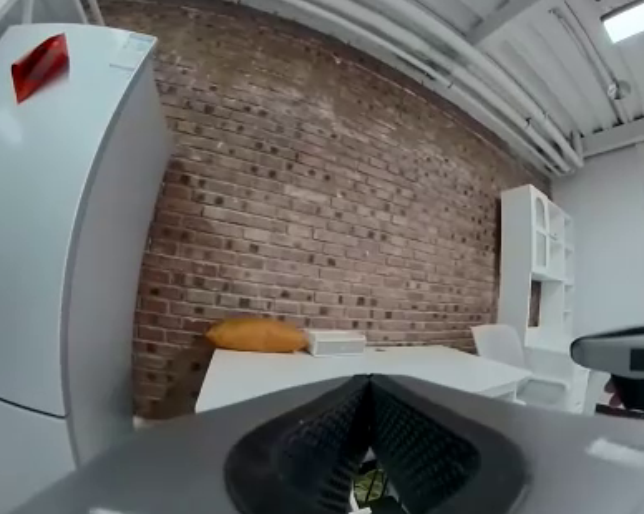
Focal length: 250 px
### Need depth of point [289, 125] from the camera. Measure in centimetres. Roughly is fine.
119

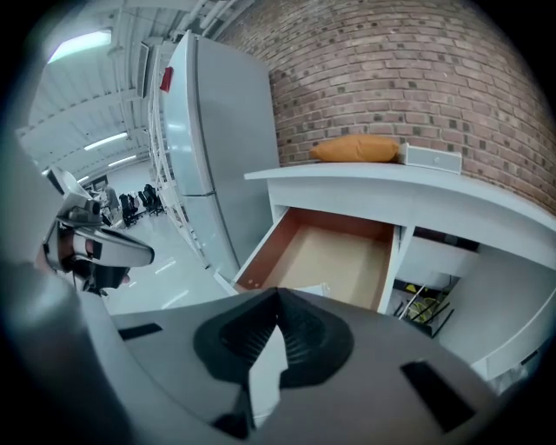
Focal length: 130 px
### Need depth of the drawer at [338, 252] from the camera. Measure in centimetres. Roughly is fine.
34

